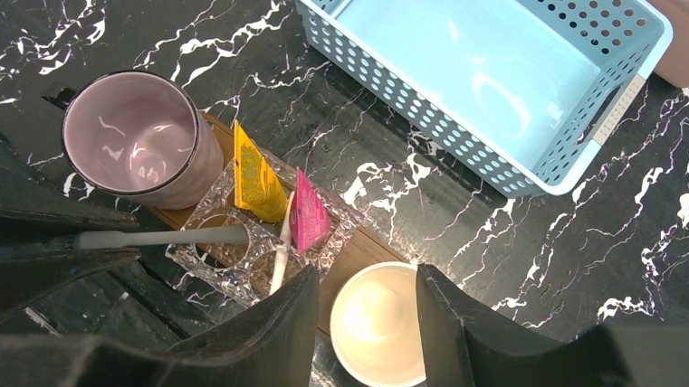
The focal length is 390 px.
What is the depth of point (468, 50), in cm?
41.9
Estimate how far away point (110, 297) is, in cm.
35.8
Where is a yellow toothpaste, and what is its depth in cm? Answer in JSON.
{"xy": [259, 193], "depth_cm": 23.0}
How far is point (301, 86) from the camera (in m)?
0.398
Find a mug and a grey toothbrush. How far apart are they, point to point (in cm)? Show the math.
Mug: pixel (142, 149), depth: about 33.9 cm
Grey toothbrush: pixel (108, 235), depth: about 17.5 cm
Gap across the image: about 10.7 cm
Depth gap = 33.9 - 17.5 = 16.4 cm
Distance = sqrt(gap across the image^2 + depth gap^2) = sqrt(10.7^2 + 16.4^2) = 19.6 cm
